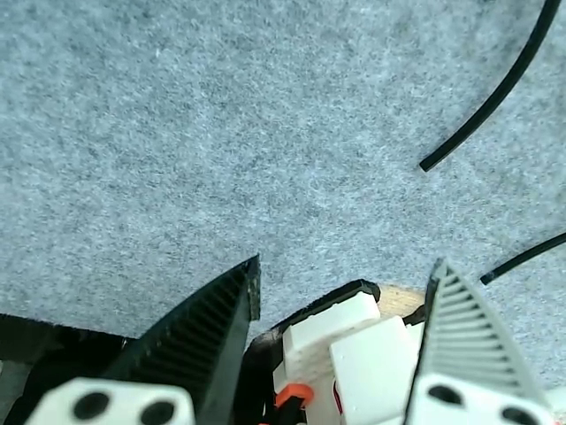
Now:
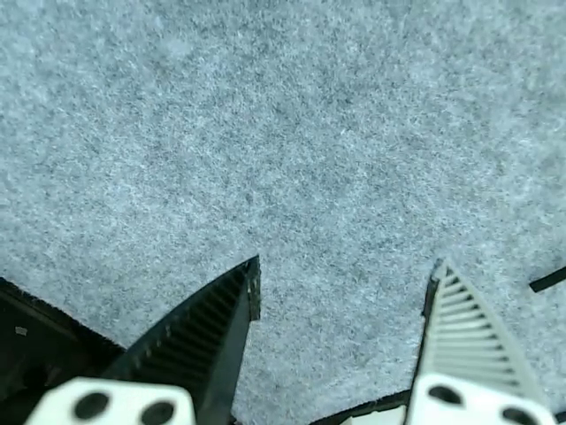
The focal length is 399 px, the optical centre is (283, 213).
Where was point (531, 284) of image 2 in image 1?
[420, 164]
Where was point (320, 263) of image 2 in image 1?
[199, 198]
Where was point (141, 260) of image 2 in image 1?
[18, 242]
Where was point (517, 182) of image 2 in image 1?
[373, 59]
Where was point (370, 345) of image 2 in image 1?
[281, 261]
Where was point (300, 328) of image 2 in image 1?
[208, 264]
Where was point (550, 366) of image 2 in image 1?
[467, 235]
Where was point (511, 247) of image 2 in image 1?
[389, 131]
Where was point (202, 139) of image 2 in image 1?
[9, 103]
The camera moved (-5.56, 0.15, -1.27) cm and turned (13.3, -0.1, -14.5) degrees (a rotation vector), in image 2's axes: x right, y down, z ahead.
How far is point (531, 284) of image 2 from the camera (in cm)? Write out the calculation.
In image 1: (420, 164)
Lens distortion: small
Corrected for the turn = (420, 164) rotated by (-13.3, 0.1, 14.5) degrees = (418, 292)
Parallax in x = 418 − 531 = -113 px
Pixels from centre = 418 − 283 = 135 px
Depth = (focal length × move right − pixels from centre × move ahead) / parallax = (399 × (-5.56) − 135 × (-1.27)) / (-113) = (-2218.44 − (-171.45)) / (-113) = -2046.99 / (-113) = 18.1 cm
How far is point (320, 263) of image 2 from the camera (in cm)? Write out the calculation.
In image 1: (199, 198)
Lens distortion: small
Corrected for the turn = (199, 198) rotated by (-13.3, 0.1, 14.5) degrees = (193, 270)
Parallax in x = 193 − 320 = -127 px
Pixels from centre = 193 − 283 = -90 px
Depth = (focal length × move right − pixels from centre × move ahead) / parallax = (399 × (-5.56) − (-90) × (-1.27)) / (-127) = (-2218.44 − 114.3) / (-127) = -2332.74 / (-127) = 18.4 cm
